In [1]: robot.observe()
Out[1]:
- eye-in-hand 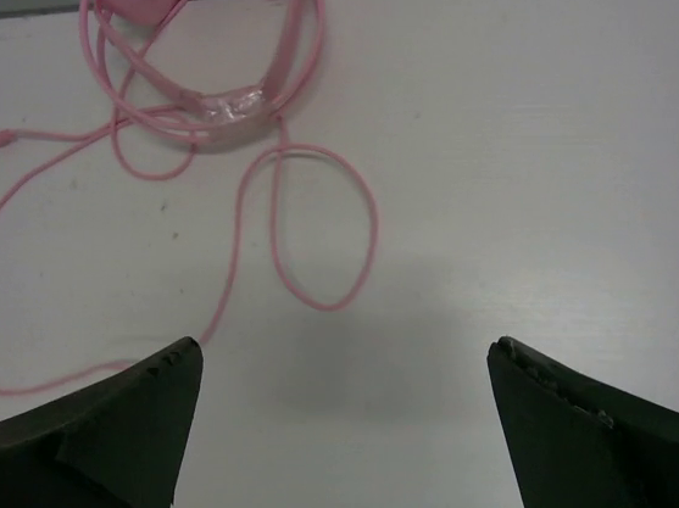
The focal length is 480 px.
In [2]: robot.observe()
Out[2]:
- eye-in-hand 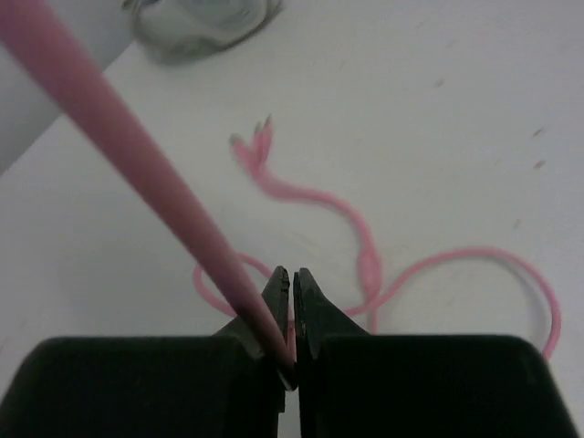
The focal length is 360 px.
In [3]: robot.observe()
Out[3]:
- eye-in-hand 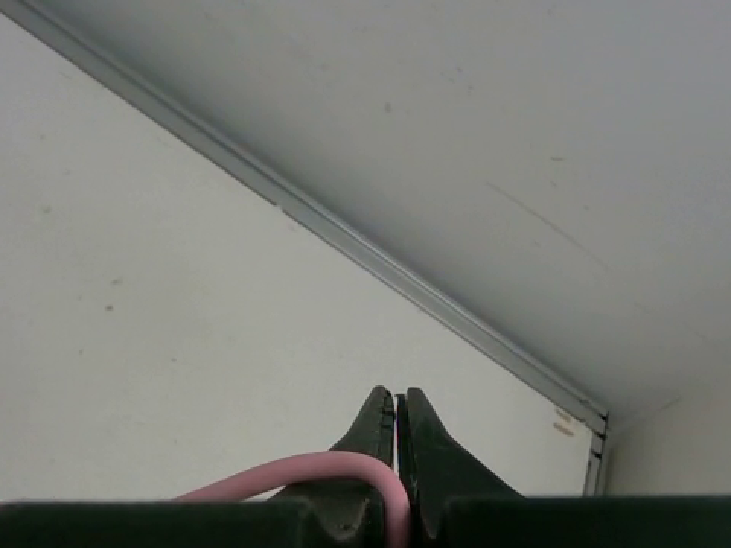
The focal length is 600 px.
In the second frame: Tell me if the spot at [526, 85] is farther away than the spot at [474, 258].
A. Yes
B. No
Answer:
A. Yes
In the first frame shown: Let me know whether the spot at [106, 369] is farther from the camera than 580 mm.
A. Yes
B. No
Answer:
B. No
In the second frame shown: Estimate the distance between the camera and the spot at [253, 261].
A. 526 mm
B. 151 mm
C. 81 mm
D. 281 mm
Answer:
D. 281 mm
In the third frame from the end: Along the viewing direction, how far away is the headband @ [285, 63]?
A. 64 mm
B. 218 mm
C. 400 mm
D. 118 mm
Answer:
C. 400 mm
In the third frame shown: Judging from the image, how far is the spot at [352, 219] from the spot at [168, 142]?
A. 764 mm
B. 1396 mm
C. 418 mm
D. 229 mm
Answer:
D. 229 mm
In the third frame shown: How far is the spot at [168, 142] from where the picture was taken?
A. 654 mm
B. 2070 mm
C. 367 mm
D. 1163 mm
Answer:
A. 654 mm
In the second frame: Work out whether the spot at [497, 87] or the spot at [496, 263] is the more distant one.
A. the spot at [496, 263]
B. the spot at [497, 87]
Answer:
B. the spot at [497, 87]
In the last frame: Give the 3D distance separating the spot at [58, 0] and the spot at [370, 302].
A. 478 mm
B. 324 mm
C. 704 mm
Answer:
A. 478 mm
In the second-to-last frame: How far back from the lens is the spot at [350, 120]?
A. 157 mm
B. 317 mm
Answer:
B. 317 mm
